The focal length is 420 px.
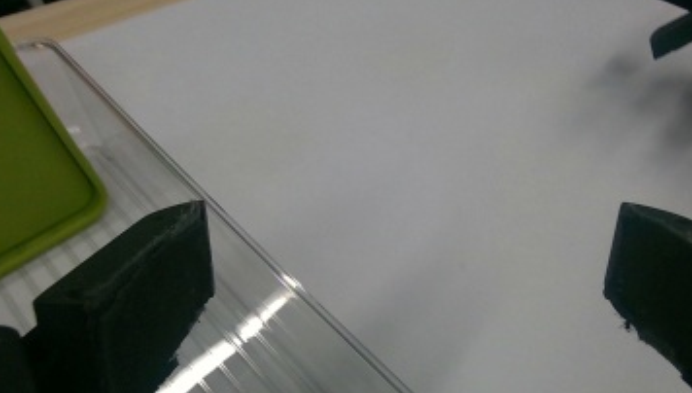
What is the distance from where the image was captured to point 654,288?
2.92 inches

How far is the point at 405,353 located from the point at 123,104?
23.8 cm

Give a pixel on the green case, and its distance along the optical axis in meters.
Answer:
(8, 152), 0.196 meters

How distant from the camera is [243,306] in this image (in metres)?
0.206

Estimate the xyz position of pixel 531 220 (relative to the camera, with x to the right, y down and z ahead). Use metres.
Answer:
(0.113, 0.015, 0.250)

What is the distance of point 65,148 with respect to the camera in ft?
0.692

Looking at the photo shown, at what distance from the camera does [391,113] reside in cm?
29.9

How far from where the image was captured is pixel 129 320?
0.063 meters

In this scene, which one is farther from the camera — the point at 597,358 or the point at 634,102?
the point at 634,102

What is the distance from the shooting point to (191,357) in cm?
19.0

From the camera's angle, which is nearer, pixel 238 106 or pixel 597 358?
pixel 597 358

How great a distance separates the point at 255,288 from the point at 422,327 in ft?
0.277

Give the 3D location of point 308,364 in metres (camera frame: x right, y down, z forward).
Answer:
(-0.017, 0.075, 0.191)

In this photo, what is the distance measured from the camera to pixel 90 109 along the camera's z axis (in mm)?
281

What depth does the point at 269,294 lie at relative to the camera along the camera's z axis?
0.691 feet

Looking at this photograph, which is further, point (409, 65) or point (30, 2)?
point (30, 2)

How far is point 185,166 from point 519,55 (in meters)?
0.290

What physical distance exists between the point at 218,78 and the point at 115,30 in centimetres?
10.4
